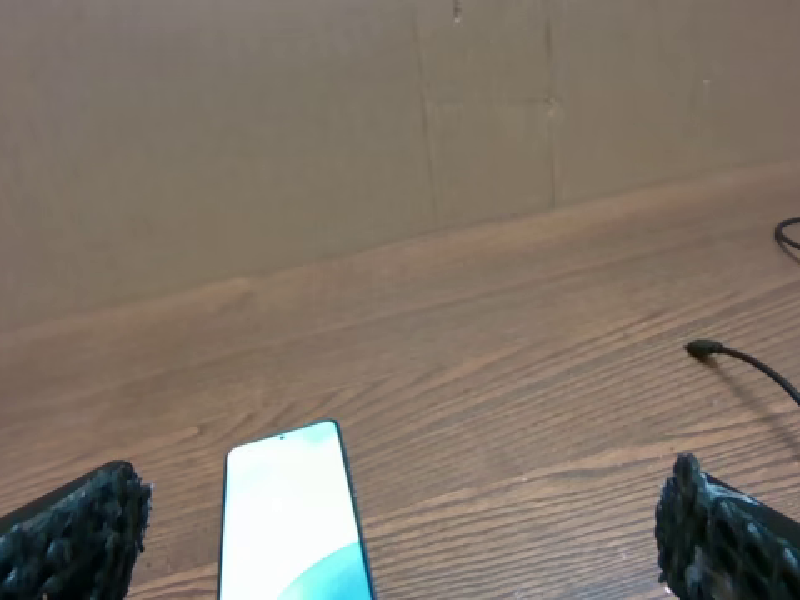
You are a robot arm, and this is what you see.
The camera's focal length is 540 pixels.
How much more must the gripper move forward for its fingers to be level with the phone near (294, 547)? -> The axial distance from the jaws to the phone near (294, 547) is 0.125 m.
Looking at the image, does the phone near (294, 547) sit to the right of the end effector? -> no
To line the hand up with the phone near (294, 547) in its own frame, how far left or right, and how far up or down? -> To center the phone near (294, 547) on the tool axis, the gripper moves 0.061 m to the left and 0.167 m down.
